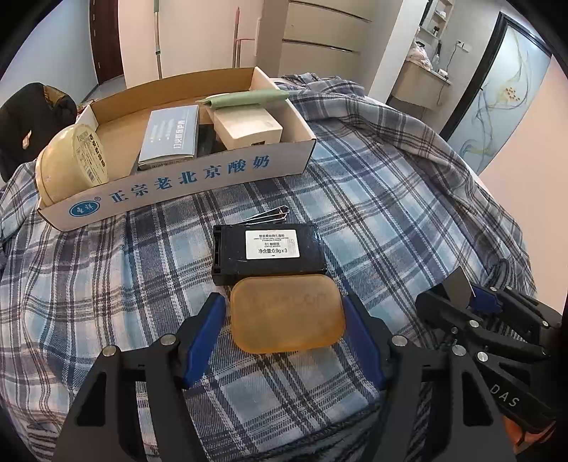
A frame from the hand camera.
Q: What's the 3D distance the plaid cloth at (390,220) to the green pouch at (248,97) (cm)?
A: 16.3
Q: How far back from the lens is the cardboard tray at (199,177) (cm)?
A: 14.4
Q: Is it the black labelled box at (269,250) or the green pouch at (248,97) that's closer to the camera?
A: black labelled box
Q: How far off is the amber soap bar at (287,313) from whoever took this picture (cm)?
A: 10.8
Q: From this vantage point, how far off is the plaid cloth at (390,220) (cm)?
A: 17.8
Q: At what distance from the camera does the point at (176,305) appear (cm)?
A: 11.7
